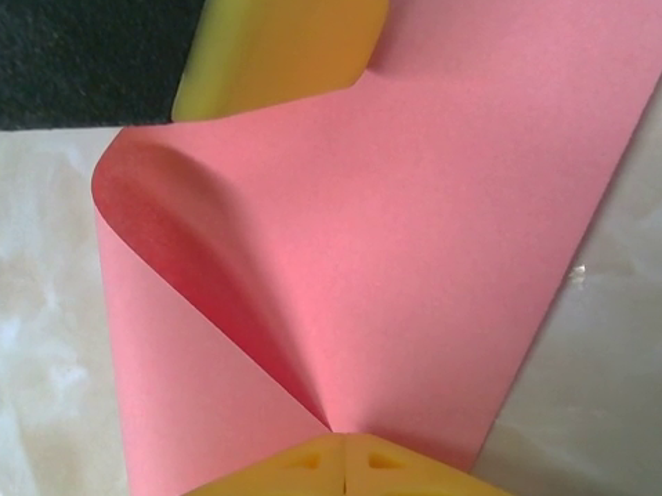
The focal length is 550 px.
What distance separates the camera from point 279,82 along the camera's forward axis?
0.228 feet

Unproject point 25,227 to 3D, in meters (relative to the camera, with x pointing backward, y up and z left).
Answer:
(-0.150, 0.006, 0.084)

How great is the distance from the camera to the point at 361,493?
0.069 meters

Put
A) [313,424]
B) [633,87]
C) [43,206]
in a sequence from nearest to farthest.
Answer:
[633,87]
[313,424]
[43,206]

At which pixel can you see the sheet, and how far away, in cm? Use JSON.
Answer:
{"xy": [455, 195], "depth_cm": 8.7}

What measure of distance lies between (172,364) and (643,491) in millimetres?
88

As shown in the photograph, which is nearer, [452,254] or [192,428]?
[452,254]

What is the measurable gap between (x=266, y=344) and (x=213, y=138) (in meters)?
0.044

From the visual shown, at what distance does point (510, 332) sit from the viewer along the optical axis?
8.2 centimetres

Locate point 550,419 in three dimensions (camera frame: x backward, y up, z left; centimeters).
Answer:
(-7.9, -2.5, -3.3)

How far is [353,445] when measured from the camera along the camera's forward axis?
0.084 meters

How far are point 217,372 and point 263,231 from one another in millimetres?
30

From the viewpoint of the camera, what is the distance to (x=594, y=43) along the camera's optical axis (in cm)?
7.8

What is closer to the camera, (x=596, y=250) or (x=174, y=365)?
(x=596, y=250)

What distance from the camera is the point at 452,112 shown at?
0.290ft

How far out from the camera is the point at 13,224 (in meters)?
0.153

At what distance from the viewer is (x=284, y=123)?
10.6 cm

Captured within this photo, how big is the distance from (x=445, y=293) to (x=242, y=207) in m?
0.045
